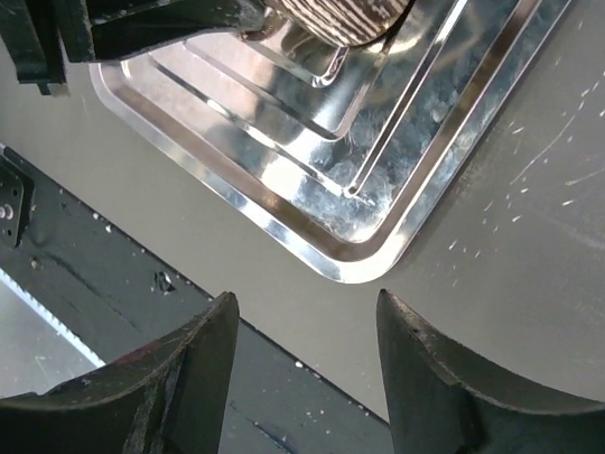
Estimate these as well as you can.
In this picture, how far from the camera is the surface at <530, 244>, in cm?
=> Estimated at 20.5 cm.
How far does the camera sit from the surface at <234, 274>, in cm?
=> About 29.5 cm.
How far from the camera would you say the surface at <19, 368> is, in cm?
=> It's 44.1 cm away.
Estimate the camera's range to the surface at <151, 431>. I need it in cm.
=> Approximately 6.9 cm.
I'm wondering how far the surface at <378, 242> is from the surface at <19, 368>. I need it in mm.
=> ~407 mm
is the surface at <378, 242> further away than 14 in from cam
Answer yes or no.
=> No
